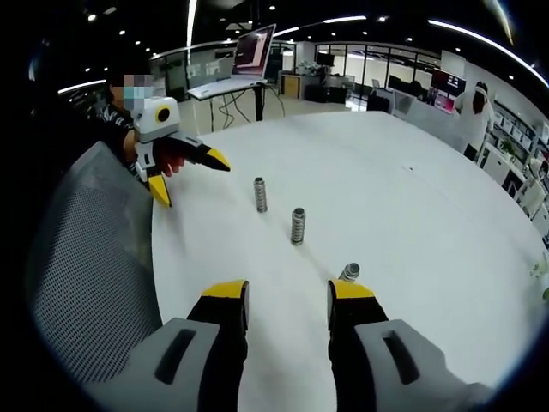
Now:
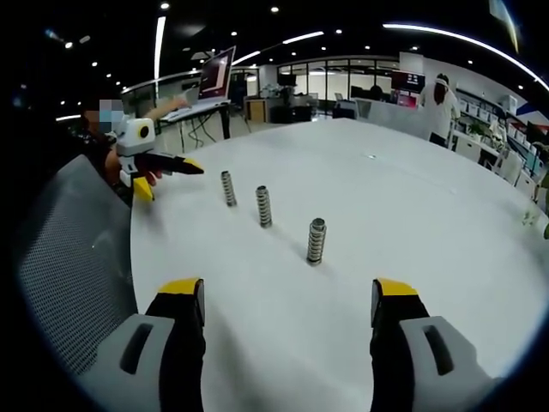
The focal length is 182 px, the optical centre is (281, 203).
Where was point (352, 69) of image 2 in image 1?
[392, 57]
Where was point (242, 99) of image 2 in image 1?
[277, 73]
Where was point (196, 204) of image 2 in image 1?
[222, 203]
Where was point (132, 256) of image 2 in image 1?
[152, 254]
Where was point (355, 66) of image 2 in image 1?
[395, 55]
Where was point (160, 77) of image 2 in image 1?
[193, 45]
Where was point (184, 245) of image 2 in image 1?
[207, 251]
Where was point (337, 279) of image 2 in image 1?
hidden
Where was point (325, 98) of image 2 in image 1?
[362, 82]
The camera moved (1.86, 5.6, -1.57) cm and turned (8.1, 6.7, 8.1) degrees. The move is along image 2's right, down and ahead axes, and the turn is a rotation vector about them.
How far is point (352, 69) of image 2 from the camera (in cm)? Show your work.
Same point in image 1: (392, 57)
Lens distortion: too large to triangulate
Depth by eye: about 407.3 cm
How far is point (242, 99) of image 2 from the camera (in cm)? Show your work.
Same point in image 1: (277, 73)
Lens distortion: too large to triangulate
Depth by eye: about 511.3 cm
